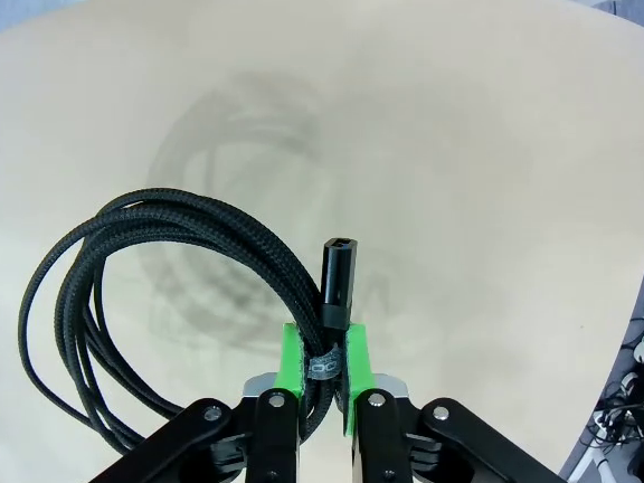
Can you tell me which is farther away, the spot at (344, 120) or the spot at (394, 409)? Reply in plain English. The more distant is the spot at (344, 120).
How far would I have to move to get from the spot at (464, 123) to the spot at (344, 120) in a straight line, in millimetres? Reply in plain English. Roughly 58 millimeters in a straight line.
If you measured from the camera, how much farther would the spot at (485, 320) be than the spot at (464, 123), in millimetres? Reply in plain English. 29 millimeters, approximately.
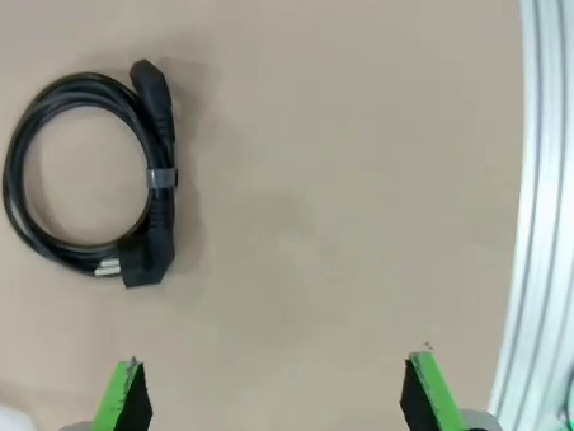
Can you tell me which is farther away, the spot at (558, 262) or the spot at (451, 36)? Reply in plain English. The more distant is the spot at (558, 262).
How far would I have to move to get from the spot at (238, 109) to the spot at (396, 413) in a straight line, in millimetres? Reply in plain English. Roughly 256 millimeters in a straight line.
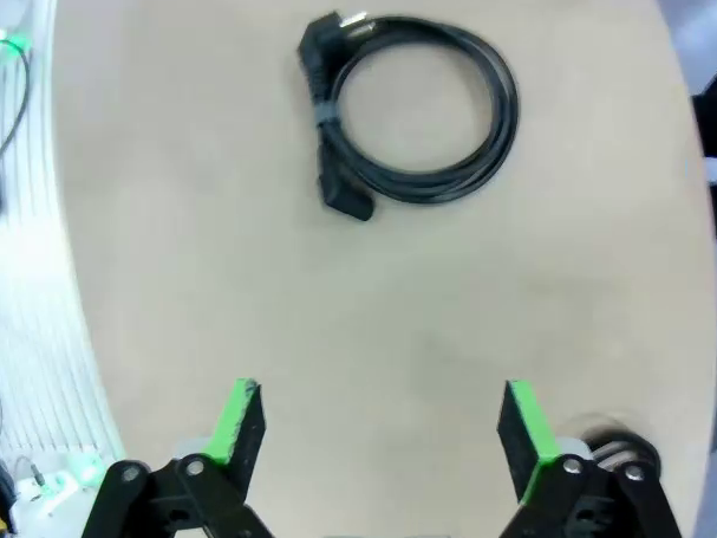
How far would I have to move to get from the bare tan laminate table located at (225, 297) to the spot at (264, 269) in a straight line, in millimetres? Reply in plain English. Roughly 39 millimeters in a straight line.
